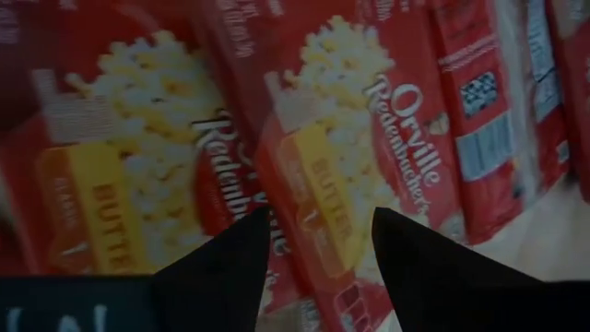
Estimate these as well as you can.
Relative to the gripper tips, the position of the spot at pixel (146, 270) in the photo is lower.
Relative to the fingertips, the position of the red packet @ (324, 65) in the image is higher.
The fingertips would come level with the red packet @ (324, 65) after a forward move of 3 cm.
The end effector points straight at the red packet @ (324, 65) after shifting 0 cm to the right and 5 cm up.
